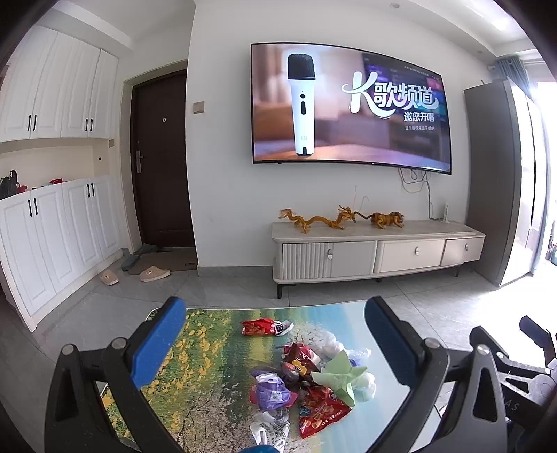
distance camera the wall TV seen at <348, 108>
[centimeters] That's 114.6 cm.
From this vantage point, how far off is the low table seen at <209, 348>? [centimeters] I'd say 37.5 cm.
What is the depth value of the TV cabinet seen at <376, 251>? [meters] I'd say 1.215 m.
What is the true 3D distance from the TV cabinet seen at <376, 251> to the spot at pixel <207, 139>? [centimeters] I get 132.2 cm.
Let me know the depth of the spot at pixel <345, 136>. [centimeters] 120.4 cm.
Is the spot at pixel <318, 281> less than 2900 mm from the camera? Yep.
